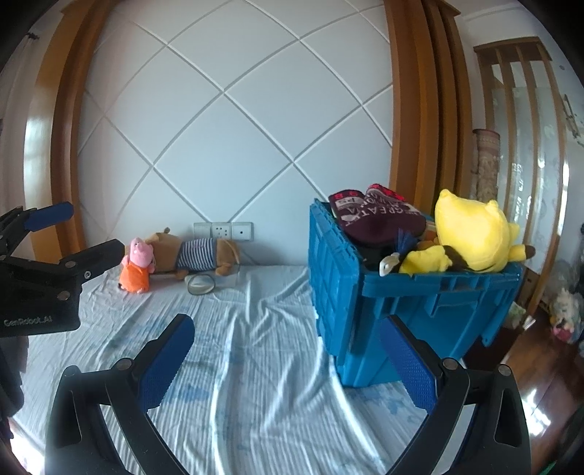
the blue crate at pixel (401, 292) → the spot at (229, 159) length - 78.7 cm
far object the maroon cloth at pixel (379, 219) vs the spot at (277, 217) - the spot at (277, 217)
the pink pig plush at pixel (137, 265) z distance from camera - 65.1 cm
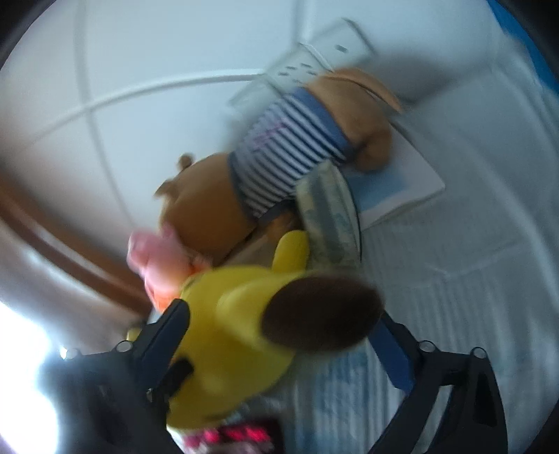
the spot at (369, 228) → the book at pixel (401, 185) length - 6.6 cm
far object the book at pixel (401, 185) vs the spot at (191, 197) - the spot at (191, 197)
the spot at (376, 90) z distance from camera - 18.9 cm
